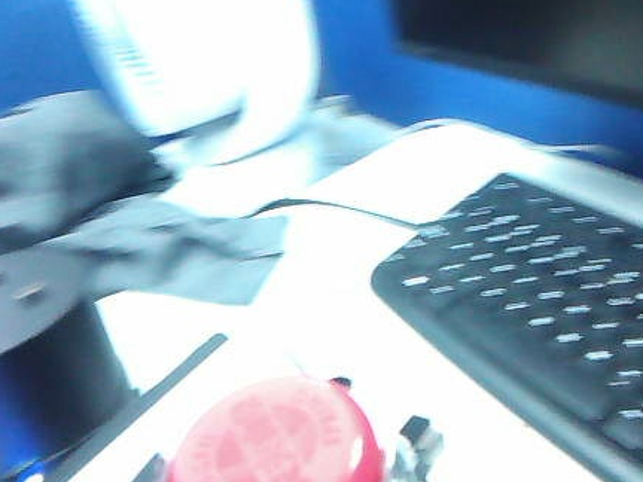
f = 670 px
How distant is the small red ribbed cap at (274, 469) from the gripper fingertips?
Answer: The gap is 4 millimeters.
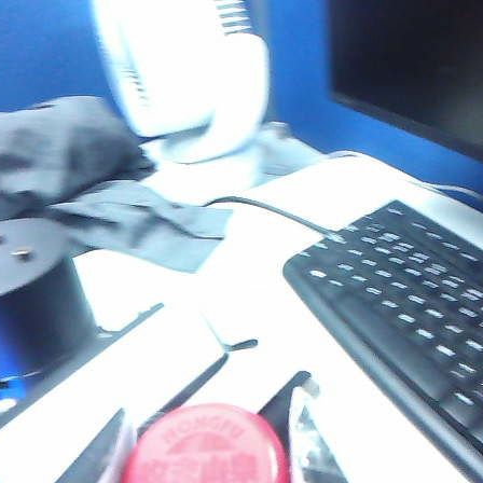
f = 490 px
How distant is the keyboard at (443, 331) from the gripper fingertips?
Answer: The gap is 312 millimeters.
